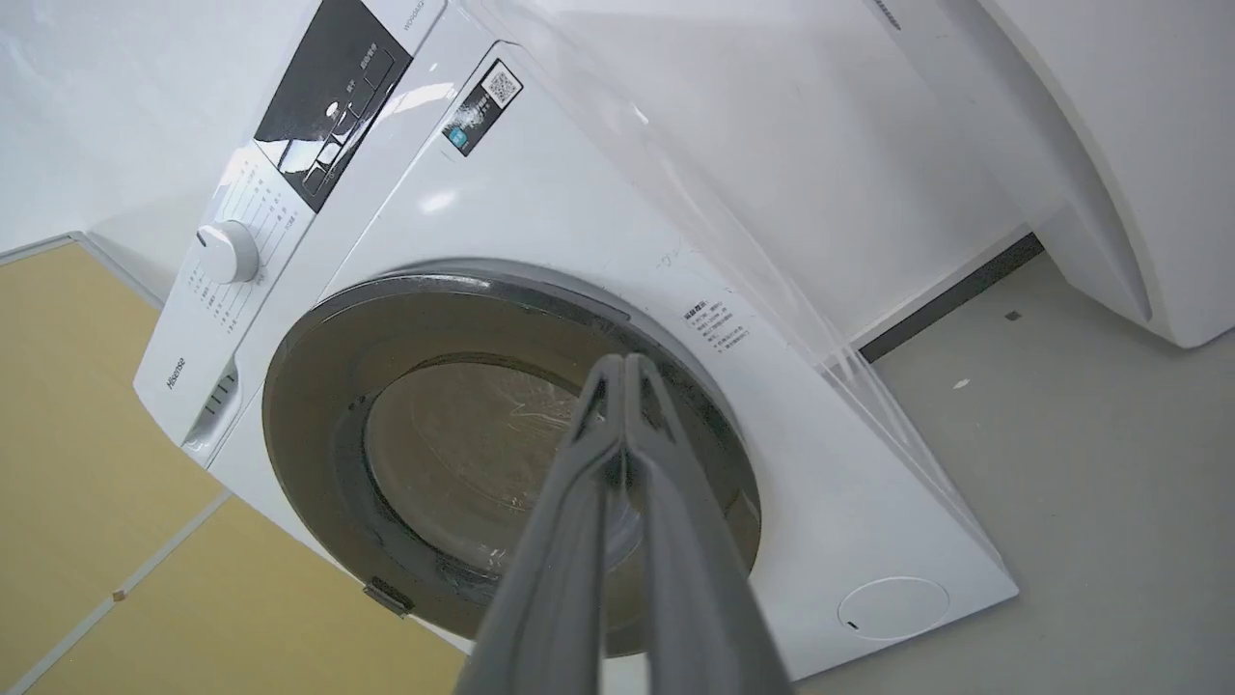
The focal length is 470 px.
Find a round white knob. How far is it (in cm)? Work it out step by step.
Position in the image: (228, 253)
Edges: (224, 222), (232, 283)
Apparent size = √((232 − 224)² + (283 − 222)²) = 62 px
Actual size ≈ 5.6 cm
Depth = focal length × actual size ÷ apparent size = 470 × 5.6 ÷ 62 = 42.5 cm
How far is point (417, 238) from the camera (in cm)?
39.3
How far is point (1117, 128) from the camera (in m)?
0.398
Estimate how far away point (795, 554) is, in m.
0.485
